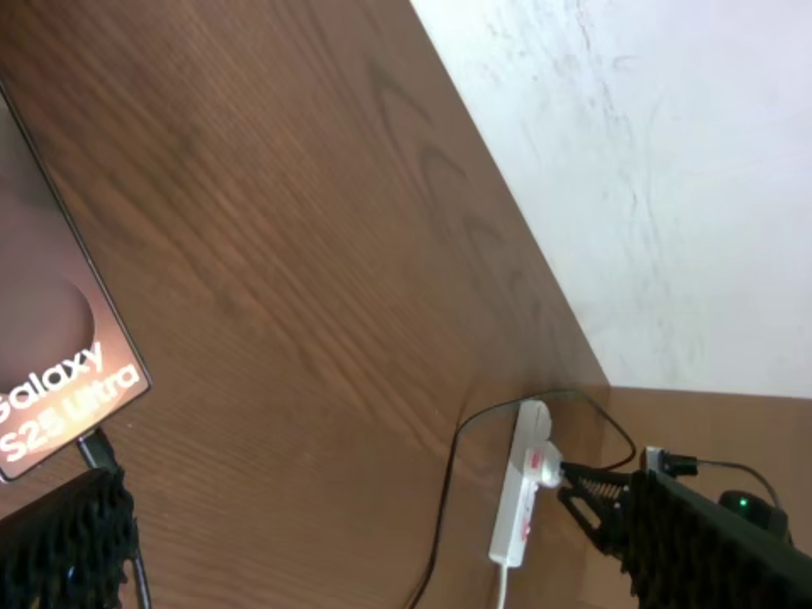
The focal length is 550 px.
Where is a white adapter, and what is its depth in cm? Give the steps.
Pixel: (533, 469)
Endpoints: (514, 567), (547, 406)
Size in the image = √((547 − 514)² + (567 − 406)²) = 164 px
Actual size ≈ 20.5 cm
Depth = focal length × actual size ÷ size in the image = 550 × 20.5 ÷ 164 = 68.8 cm
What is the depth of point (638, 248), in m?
0.736
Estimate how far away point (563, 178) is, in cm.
66.0
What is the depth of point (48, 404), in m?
0.249
